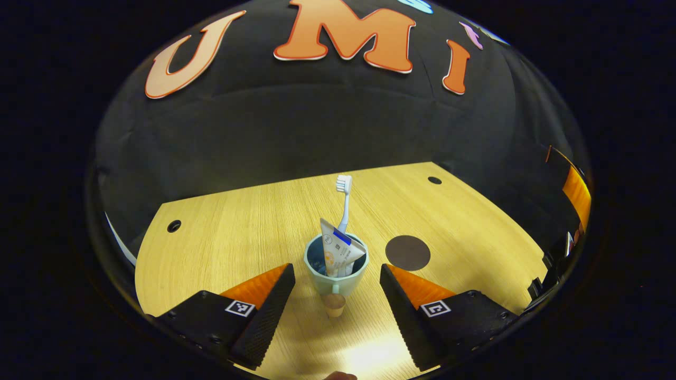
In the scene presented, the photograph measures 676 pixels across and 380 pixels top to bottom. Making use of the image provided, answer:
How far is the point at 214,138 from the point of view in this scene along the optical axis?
0.33m

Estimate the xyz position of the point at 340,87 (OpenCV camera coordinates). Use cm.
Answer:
(0.9, -32.2, 36.3)

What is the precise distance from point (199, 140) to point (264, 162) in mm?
209

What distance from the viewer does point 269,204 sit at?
404 millimetres

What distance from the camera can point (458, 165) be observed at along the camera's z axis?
0.54 metres

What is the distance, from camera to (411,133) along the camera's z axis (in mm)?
517

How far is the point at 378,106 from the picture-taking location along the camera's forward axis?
43.3 cm

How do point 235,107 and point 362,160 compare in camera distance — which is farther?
point 362,160

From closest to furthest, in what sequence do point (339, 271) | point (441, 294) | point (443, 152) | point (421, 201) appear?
point (441, 294) < point (339, 271) < point (421, 201) < point (443, 152)

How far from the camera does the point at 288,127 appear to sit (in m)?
0.40

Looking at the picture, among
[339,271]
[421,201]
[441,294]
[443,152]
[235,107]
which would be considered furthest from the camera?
[443,152]

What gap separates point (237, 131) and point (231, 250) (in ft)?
1.06

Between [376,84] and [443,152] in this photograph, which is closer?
[376,84]

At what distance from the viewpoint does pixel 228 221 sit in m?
0.34

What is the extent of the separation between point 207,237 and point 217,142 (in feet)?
0.89

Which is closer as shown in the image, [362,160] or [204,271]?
[204,271]

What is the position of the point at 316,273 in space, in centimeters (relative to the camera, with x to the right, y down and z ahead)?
(-2.2, 9.4, 16.0)

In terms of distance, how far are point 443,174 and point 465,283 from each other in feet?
1.60

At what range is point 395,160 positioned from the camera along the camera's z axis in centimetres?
59.0

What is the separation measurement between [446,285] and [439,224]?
0.579ft

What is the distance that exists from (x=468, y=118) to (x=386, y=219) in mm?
528

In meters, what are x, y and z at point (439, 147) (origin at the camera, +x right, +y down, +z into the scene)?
(0.391, -0.203, 0.535)

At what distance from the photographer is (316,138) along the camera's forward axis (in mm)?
444
